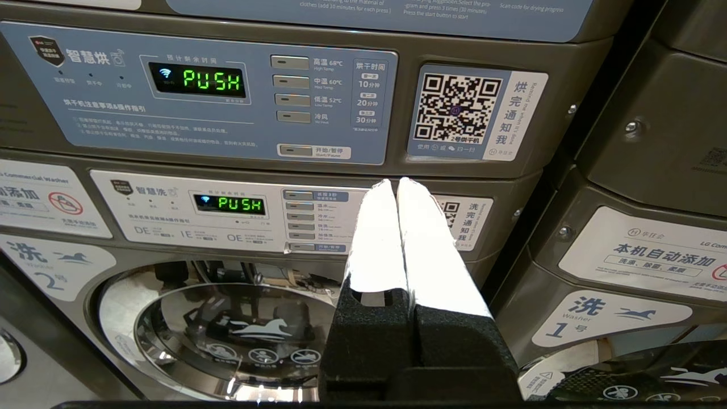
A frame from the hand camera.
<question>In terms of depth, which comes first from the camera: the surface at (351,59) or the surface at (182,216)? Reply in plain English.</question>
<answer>In the comparison between the surface at (351,59) and the surface at (182,216), the closer to the camera is the surface at (351,59).</answer>
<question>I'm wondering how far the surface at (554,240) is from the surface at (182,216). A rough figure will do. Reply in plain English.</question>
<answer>The actual distance between the surface at (182,216) and the surface at (554,240) is close to 16 in.</answer>
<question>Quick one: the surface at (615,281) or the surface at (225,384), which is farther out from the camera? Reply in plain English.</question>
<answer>As for the surface at (225,384) and the surface at (615,281), the farther away is the surface at (225,384).</answer>
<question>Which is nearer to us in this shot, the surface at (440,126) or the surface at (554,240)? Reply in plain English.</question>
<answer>In this photo, of the surface at (440,126) and the surface at (554,240), the one closer to the camera is the surface at (440,126).</answer>
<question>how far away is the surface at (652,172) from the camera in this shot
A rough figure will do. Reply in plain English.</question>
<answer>From the viewpoint of this photo, the surface at (652,172) is 13 in away.</answer>
